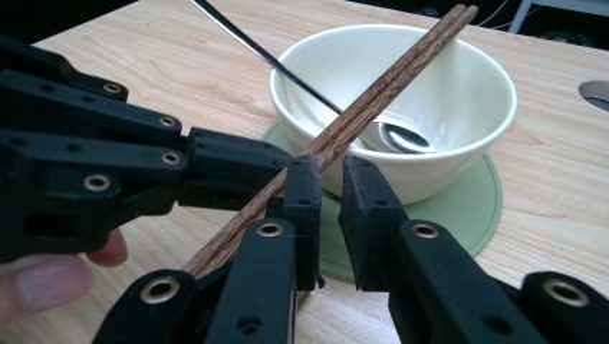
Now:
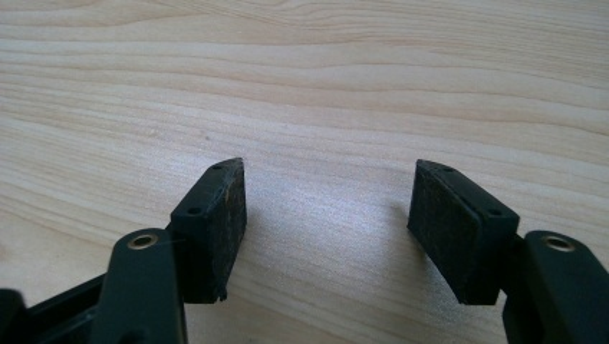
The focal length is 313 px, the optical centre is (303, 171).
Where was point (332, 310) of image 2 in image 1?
out of view
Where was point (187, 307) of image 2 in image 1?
on the gripper
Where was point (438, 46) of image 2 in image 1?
out of view
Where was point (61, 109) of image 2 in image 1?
out of view
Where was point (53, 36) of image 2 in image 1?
out of view
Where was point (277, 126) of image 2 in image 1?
out of view
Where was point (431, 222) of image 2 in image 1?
on the gripper
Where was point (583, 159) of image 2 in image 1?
out of view
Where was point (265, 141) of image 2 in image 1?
out of view
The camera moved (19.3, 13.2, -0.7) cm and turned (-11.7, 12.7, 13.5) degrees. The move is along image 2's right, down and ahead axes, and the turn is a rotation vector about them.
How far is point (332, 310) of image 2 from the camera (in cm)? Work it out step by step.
Match in image 1: out of view, so can't triangulate
Depth ≈ 9.4 cm
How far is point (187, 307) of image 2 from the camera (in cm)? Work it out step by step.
Match in image 1: it moves with the camera, so can't triangulate
Depth ≈ 9.2 cm
